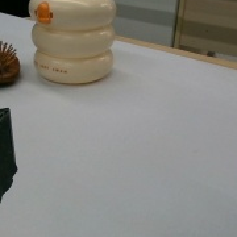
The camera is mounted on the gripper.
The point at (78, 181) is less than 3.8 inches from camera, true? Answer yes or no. no
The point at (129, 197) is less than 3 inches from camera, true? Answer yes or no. no
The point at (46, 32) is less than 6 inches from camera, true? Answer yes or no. no
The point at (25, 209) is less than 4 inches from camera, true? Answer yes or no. no
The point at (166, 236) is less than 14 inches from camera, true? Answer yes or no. yes
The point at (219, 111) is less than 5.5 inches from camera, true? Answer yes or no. no
